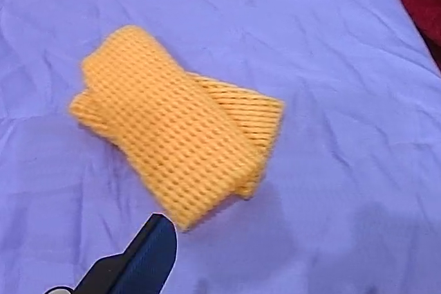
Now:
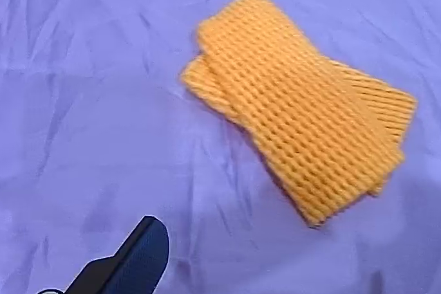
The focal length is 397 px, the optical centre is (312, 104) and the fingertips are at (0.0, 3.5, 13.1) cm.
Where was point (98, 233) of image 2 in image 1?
[11, 251]
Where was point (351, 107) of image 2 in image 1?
[206, 119]
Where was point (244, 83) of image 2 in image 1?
[117, 108]
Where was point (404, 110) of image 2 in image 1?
[270, 114]
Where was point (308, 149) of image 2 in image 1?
[170, 161]
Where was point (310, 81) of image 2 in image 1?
[171, 99]
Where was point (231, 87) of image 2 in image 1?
[107, 113]
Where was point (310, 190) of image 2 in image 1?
[175, 198]
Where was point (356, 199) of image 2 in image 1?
[220, 203]
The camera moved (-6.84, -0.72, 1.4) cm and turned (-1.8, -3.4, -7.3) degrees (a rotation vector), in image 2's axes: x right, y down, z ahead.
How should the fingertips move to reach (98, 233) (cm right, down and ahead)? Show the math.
Same point in image 1: (11, 251)
Lens distortion: too large to triangulate
Depth by eye ≈ 17.1 cm
Right of the camera ≈ -10.8 cm
Down from the camera ≈ 6.5 cm
Offset = (right, down, depth) - fingertips = (-10.8, 6.5, 17.1) - (0.0, 3.5, 13.1) = (-10.8, 3.0, 4.0) cm
Is that point where the fingertips would close? no
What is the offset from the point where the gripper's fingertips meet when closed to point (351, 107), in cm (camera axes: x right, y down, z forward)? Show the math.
Same point in image 1: (206, 119)
Lens distortion: small
Corrected for the turn = (206, 119) rotated by (1.8, 3.4, 7.3) degrees = (231, 95)
Parallax in x = 231 - 351 = -120 px
Pixels from centre = 231 - 312 = -81 px
Depth = (focal length · move right - pixels from centre · move ahead) / parallax = (397 · (-6.84) - (-81) · 1.4) / (-120) = (-2715.48 - (-113.4)) / (-120) = -2602.08 / (-120) = 21.7 cm
Right of the camera = (x - centre x) · depth / focal length = (351 - 312) · 21.7 / 397 = 2.1 cm
Down from the camera = (y - centre y) · depth / focal length = (107 - 104) · 21.7 / 397 = 0.2 cm
Offset = (right, down, depth) - fingertips = (2.1, 0.2, 21.7) - (0.0, 3.5, 13.1) = (2.1, -3.3, 8.6) cm
Is that point where the fingertips would close? no
